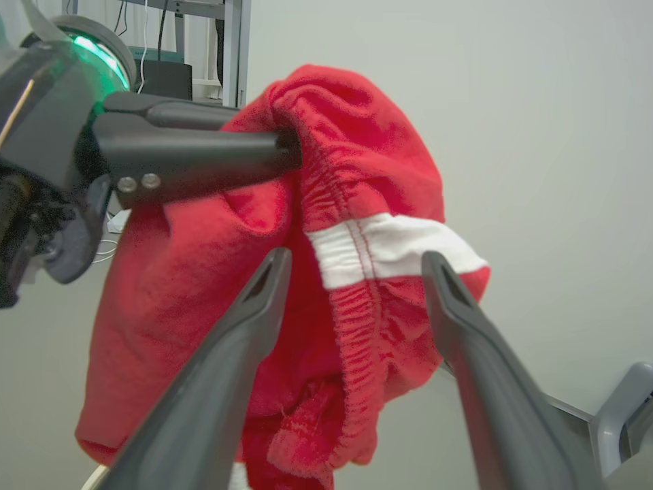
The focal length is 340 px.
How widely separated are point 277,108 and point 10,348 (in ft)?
2.952

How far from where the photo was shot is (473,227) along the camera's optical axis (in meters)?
0.613

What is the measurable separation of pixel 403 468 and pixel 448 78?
0.687 meters

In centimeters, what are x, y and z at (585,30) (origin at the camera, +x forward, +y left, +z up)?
(42.8, -37.3, 31.0)

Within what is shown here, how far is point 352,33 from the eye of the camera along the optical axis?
613 millimetres

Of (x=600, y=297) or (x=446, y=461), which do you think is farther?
(x=446, y=461)

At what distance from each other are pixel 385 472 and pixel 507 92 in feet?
2.209

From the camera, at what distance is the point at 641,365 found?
527 mm

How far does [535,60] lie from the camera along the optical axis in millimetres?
473

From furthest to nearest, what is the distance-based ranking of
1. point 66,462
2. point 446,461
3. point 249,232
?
point 446,461, point 66,462, point 249,232

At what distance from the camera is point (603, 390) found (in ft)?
1.907

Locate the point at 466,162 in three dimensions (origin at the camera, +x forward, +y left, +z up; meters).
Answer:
(0.581, -0.253, 0.149)

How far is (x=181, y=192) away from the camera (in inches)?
3.96

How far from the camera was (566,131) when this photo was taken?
48.2cm

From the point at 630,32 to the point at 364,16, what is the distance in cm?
41.7

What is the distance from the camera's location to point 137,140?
0.095 metres

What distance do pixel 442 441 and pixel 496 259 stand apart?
368 millimetres

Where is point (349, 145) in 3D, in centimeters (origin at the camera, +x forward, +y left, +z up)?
(9.2, -0.6, 2.8)

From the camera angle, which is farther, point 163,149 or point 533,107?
point 533,107

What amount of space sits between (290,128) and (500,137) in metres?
0.552

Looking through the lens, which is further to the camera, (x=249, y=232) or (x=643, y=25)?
(x=643, y=25)

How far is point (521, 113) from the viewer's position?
1.668 ft

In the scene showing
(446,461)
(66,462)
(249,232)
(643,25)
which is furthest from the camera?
(446,461)
